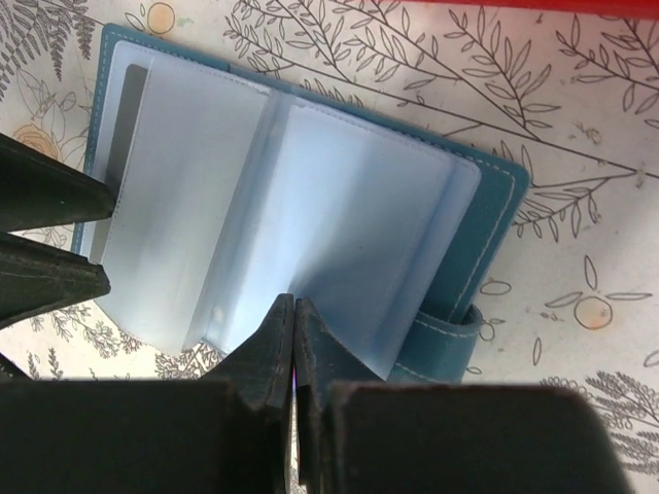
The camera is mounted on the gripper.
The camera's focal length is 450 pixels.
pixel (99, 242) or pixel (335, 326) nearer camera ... Pixel (335, 326).
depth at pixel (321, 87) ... 14.3 cm.
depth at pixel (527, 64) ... 12.2 cm.
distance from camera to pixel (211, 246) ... 15.7 cm.
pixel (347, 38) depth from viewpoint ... 13.8 cm.
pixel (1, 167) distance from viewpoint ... 14.0 cm.
